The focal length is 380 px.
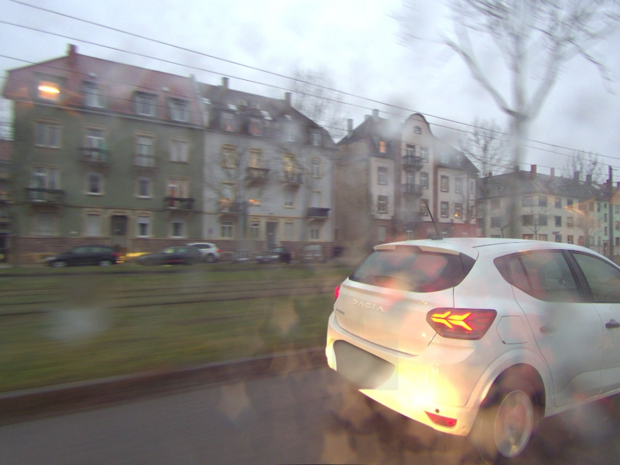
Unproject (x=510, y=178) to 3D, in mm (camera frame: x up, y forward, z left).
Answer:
(1182, 8429, -4520)

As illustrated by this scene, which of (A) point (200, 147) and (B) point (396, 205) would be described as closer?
(A) point (200, 147)

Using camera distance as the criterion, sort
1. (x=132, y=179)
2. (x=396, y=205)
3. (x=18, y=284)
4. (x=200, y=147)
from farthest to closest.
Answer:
(x=396, y=205)
(x=200, y=147)
(x=132, y=179)
(x=18, y=284)

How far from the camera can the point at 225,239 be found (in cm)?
3767

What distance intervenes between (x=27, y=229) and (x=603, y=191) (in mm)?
46469

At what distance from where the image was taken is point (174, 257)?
2751 centimetres

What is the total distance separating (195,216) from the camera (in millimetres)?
36448

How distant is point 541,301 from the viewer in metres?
2.75

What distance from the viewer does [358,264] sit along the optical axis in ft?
8.85

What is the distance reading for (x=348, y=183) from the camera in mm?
50213

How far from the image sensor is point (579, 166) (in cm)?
3096

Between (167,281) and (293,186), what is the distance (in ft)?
98.0

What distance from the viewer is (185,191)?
118ft

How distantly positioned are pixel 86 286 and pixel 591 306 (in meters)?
11.5

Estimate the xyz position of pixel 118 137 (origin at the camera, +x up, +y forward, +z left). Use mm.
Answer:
(7810, 33544, 16456)

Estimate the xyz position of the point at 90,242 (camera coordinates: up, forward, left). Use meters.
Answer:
(-0.82, 32.68, 18.37)

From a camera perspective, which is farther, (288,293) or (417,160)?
(417,160)

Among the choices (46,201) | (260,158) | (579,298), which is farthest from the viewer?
(260,158)

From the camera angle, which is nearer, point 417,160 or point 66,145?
point 66,145

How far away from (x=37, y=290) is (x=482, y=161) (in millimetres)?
24019

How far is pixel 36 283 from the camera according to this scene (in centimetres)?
1154

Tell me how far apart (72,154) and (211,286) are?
92.3 ft

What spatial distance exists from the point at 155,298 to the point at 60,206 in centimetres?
2858
